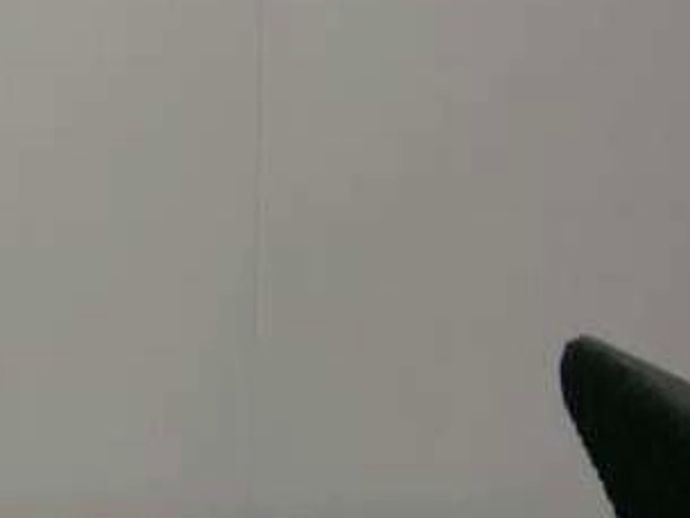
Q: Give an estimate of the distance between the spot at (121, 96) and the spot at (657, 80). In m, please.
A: 0.371 m
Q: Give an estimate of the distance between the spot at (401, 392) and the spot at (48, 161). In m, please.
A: 0.281 m
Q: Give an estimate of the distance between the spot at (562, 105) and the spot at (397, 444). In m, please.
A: 0.210 m
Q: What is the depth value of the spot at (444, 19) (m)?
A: 0.537 m
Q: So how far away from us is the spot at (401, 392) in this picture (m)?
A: 0.542 m
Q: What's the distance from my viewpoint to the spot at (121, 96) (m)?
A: 0.504 m
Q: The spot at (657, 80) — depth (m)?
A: 0.560 m
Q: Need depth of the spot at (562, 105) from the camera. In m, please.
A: 0.551 m
